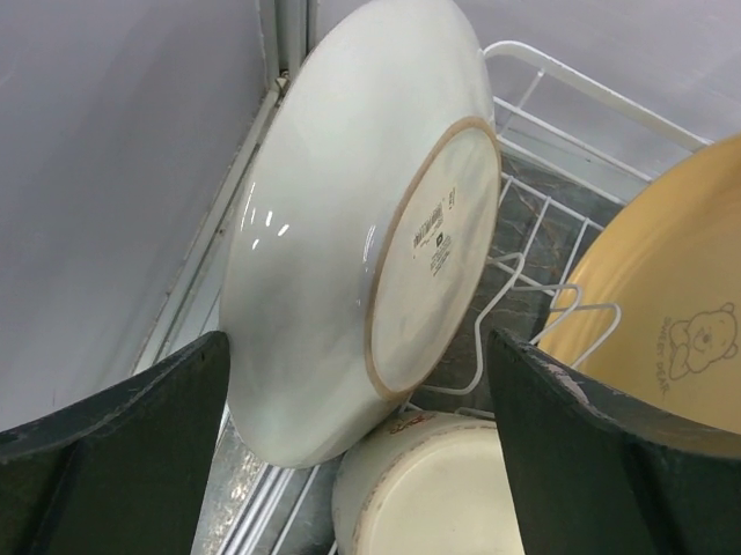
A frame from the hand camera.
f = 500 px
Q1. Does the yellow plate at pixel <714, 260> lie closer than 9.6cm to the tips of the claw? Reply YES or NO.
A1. NO

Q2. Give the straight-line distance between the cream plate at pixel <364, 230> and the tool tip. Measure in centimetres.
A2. 3.8

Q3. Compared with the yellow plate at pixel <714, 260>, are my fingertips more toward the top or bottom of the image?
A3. bottom

